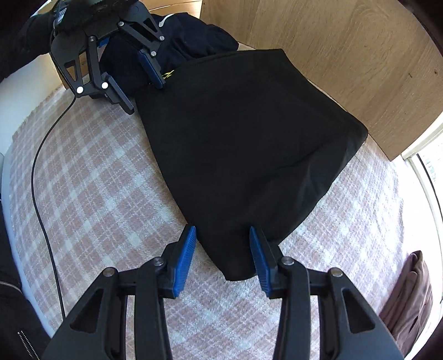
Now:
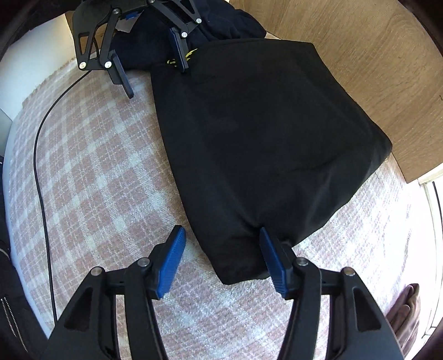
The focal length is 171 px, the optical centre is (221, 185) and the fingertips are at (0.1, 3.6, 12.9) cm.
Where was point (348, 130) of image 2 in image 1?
[325, 125]
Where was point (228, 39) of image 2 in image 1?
[204, 56]
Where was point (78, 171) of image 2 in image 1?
[85, 197]
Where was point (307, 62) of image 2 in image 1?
[278, 68]
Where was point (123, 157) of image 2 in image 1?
[127, 179]
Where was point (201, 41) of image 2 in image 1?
[180, 61]
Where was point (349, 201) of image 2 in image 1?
[332, 188]
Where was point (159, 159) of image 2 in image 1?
[161, 177]
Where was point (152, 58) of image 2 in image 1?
[136, 82]
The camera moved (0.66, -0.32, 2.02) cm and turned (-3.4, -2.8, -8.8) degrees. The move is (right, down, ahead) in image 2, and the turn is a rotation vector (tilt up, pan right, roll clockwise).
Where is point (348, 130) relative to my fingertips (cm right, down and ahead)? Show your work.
Match in image 1: (325, 125)
Lens distortion: too large to triangulate
Depth by eye: about 14.5 cm
Right of the camera: about 14.4 cm
Down from the camera: about -6.3 cm
From the fingertips = (right, down, depth) - fingertips = (14.4, -6.3, 14.5) - (0.1, 3.6, 12.9) = (14.3, -9.9, 1.6) cm
If I closed now, would that point be between the fingertips? no
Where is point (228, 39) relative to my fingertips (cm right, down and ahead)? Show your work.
Match in image 1: (204, 56)
Lens distortion: too large to triangulate
Depth by eye: about 16.4 cm
Right of the camera: about 0.9 cm
Down from the camera: about -19.4 cm
From the fingertips = (right, down, depth) - fingertips = (0.9, -19.4, 16.4) - (0.1, 3.6, 12.9) = (0.8, -23.0, 3.5) cm
If I closed now, would that point be between the fingertips? no
